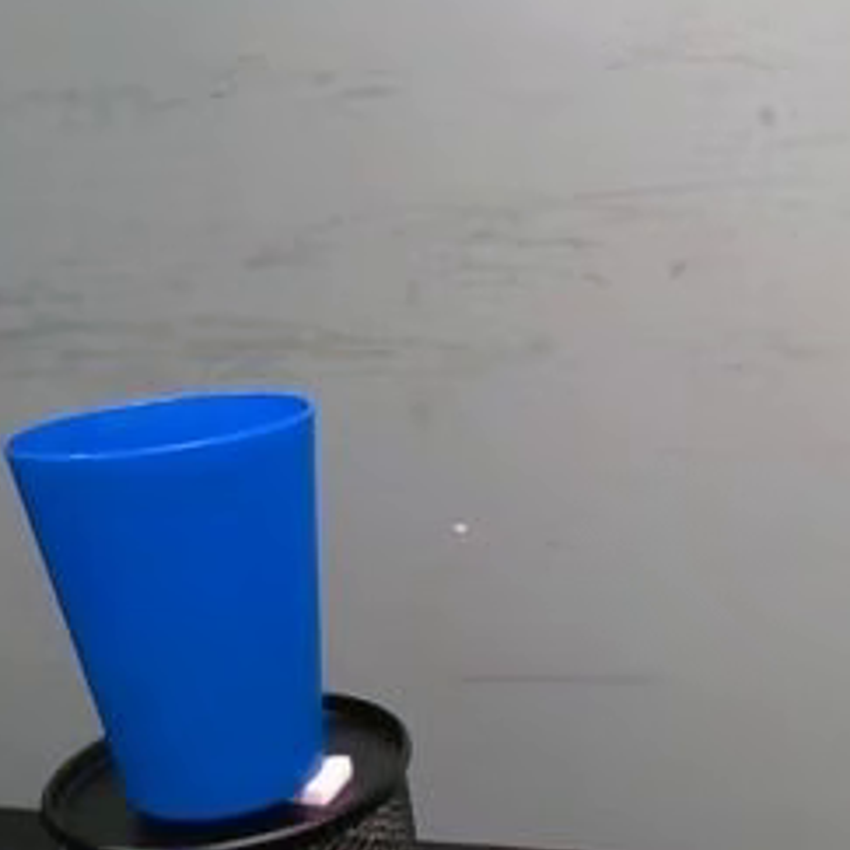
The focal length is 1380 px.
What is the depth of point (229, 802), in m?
0.288
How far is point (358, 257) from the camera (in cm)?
74.6
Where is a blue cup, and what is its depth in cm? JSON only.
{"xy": [173, 505], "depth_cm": 25.4}
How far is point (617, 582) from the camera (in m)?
0.765
